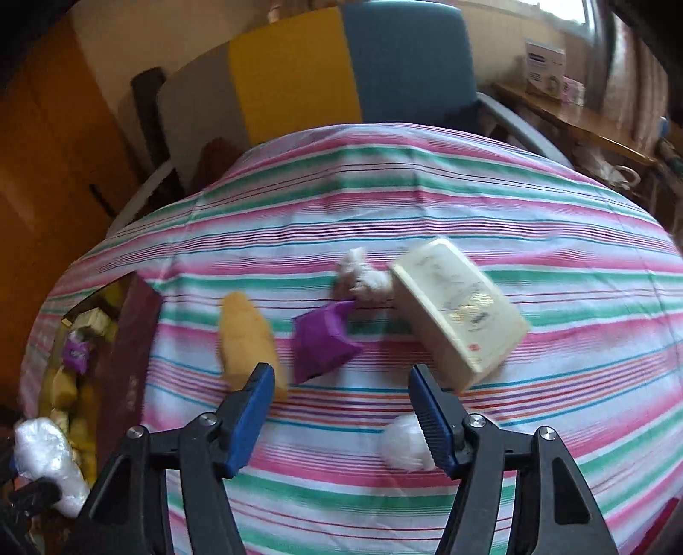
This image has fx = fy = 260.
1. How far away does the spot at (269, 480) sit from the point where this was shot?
about 15.1 cm
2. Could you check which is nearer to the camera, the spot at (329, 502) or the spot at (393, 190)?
the spot at (329, 502)
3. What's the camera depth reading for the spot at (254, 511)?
about 13.7 cm
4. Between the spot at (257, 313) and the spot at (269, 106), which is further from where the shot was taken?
the spot at (269, 106)
